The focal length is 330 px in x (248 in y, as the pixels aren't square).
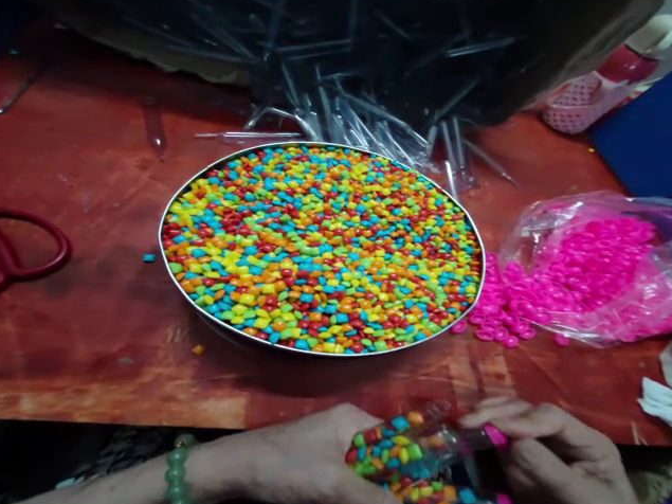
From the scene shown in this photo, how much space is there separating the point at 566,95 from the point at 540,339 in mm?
560

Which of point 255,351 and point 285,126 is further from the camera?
point 285,126

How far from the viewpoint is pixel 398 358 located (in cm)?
29.1

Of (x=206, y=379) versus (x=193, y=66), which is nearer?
(x=206, y=379)

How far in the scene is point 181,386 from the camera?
250 mm

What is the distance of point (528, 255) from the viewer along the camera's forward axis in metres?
0.38

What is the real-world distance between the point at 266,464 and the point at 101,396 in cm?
14.2

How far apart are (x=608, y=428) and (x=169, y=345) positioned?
411 mm

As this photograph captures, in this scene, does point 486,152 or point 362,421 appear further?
point 486,152

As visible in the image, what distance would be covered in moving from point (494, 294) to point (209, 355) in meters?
0.28

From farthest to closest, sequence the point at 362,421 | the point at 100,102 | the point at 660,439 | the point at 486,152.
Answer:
the point at 486,152 → the point at 100,102 → the point at 660,439 → the point at 362,421

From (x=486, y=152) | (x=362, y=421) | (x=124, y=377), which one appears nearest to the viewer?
(x=362, y=421)

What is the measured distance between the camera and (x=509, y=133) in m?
0.55

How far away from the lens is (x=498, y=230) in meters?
0.42

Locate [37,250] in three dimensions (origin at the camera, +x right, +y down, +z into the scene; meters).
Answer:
(-0.244, -0.001, 0.286)

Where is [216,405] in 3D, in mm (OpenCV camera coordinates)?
(-88, 151, 247)

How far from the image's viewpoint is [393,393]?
27.4cm

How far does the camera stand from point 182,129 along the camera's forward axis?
398mm

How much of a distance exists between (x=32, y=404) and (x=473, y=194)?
505mm

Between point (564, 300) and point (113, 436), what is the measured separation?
1.718 feet

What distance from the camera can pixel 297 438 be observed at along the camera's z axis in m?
0.19

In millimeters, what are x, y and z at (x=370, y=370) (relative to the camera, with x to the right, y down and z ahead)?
(30, 136, 280)

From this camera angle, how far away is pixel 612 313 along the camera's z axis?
34.5 centimetres
